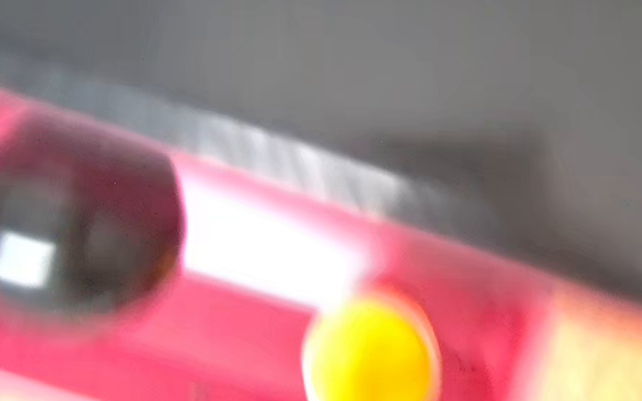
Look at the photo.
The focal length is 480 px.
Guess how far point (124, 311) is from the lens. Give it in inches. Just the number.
3
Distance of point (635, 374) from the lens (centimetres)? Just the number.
19
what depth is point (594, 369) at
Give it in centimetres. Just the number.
19
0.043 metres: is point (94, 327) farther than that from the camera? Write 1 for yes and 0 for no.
1
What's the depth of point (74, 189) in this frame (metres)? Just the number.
0.07
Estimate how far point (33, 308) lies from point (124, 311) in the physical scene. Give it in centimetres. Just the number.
1
